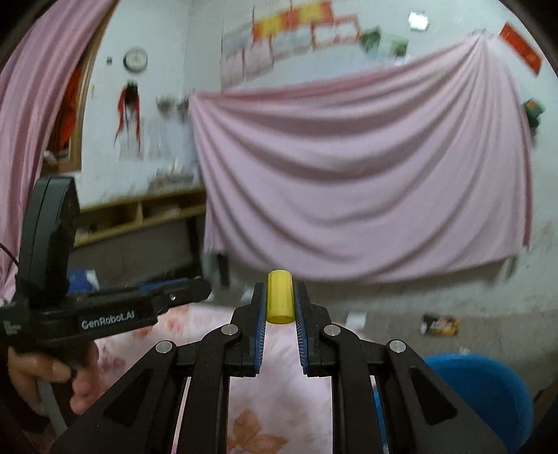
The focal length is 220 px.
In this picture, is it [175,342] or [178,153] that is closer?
[175,342]

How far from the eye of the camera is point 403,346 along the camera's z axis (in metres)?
0.07

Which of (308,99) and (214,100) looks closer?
(308,99)

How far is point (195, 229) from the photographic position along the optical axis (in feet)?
5.04

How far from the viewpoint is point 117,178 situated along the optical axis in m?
1.01

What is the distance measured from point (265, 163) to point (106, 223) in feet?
3.03

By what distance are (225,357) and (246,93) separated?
1.26m

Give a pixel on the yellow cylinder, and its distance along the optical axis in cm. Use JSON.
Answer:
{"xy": [279, 297], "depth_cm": 11.1}

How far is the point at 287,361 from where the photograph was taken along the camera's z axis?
0.738 ft

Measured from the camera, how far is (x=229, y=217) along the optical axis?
1.19 m

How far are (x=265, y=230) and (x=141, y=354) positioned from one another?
2.992ft

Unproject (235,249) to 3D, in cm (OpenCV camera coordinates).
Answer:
(-23.7, 9.4, 122.2)

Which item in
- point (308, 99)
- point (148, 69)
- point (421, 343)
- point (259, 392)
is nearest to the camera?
point (259, 392)

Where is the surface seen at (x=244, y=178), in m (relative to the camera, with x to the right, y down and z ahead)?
(-0.169, -0.286, 1.103)

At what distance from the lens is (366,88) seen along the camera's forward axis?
0.73 meters

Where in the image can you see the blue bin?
(488,390)

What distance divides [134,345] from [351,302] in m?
1.07

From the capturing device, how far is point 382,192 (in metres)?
0.83

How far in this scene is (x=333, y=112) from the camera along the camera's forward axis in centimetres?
83.8
